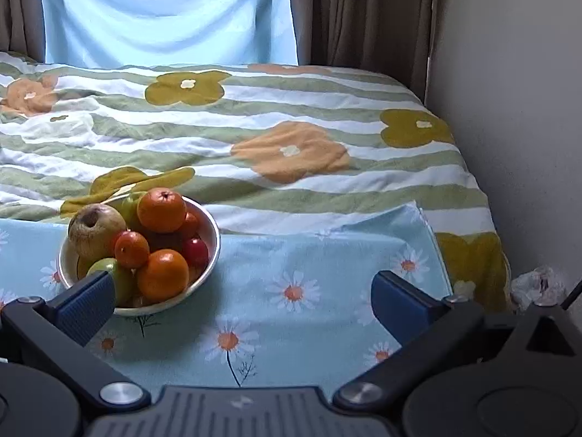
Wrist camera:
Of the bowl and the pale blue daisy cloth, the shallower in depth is the pale blue daisy cloth.
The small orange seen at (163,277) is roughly 6 cm across.
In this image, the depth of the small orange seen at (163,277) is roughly 41 cm.
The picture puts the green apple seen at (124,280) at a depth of 41 cm.
